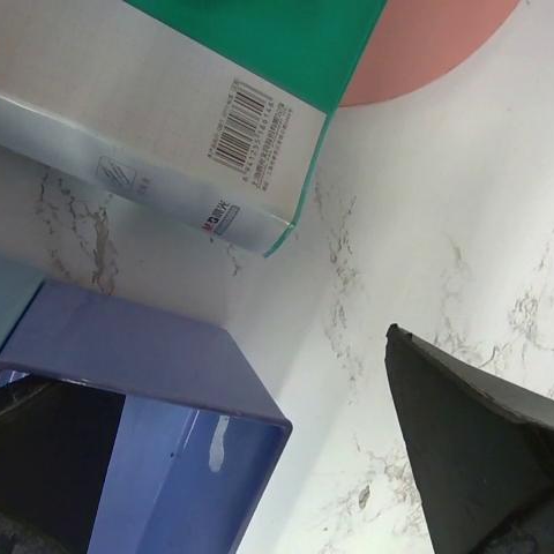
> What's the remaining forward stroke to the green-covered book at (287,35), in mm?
That'd be 58 millimetres.
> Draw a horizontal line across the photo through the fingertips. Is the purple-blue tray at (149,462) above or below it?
The purple-blue tray at (149,462) appears below the fingertips in the photo.
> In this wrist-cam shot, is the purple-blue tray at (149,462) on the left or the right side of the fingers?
Hmm, left.
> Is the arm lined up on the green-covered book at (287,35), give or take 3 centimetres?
no
